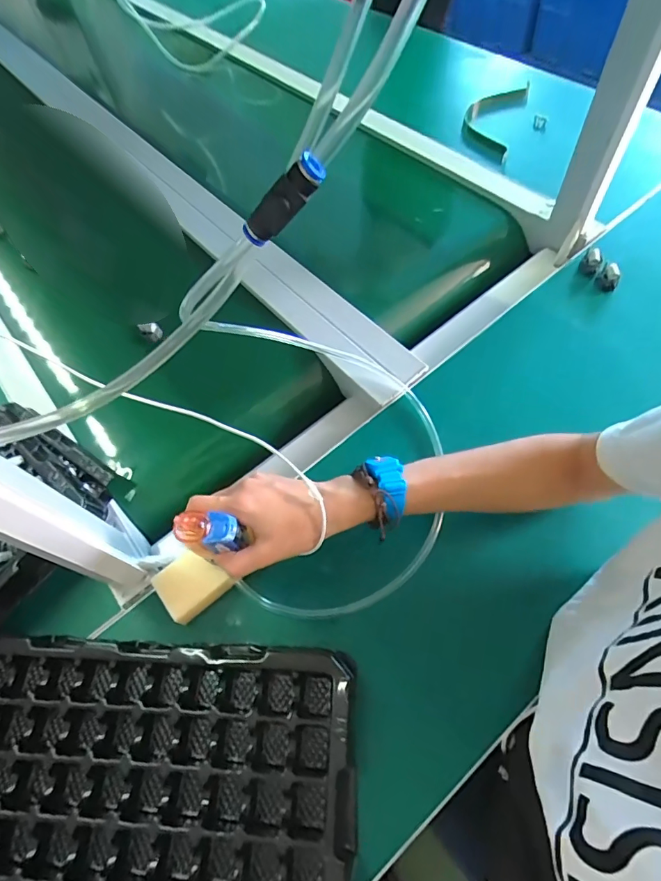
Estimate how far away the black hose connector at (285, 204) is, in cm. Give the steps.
Opposite edges: (318, 161), (249, 238)
Actual span ≈ 4.9 cm
Span in the image = √((318 − 249)² + (238 − 161)²) = 103 px
Focal length ≈ 460 px
Depth = focal length × actual span / span in the image = 460 × 4.9 / 103 = 21.9 cm
